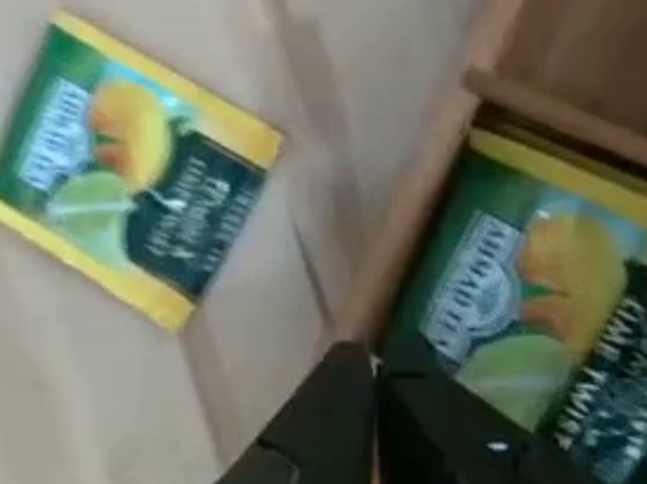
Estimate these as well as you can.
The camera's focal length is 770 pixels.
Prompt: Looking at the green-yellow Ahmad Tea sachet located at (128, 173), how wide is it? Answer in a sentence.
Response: Width-wise, the green-yellow Ahmad Tea sachet located at (128, 173) comes in at 3.0 in.

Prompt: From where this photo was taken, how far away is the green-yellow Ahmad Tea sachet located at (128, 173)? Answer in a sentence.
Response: The camera is separated from the green-yellow Ahmad Tea sachet located at (128, 173) by 8.6 in.

